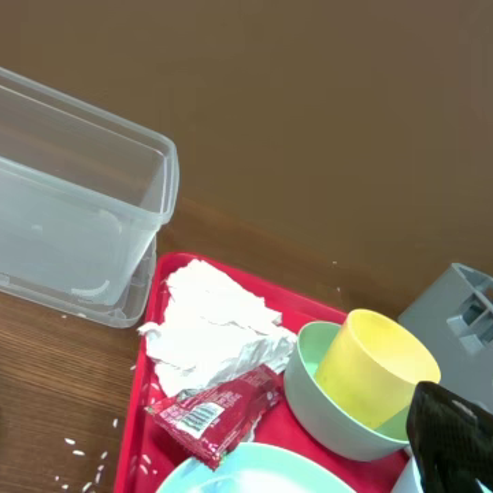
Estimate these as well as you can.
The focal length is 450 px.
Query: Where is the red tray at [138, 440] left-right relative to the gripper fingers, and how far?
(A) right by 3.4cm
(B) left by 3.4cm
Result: (B) left by 3.4cm
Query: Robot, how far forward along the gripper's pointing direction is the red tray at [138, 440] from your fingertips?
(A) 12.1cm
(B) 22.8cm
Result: (A) 12.1cm
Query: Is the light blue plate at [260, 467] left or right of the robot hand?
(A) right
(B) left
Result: (A) right
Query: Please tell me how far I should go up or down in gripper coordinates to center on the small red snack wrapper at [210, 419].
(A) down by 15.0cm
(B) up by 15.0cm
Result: (A) down by 15.0cm
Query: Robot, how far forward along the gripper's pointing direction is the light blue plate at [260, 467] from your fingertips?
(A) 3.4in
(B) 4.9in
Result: (B) 4.9in
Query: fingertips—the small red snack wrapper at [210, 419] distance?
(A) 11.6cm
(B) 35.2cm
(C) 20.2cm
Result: (C) 20.2cm
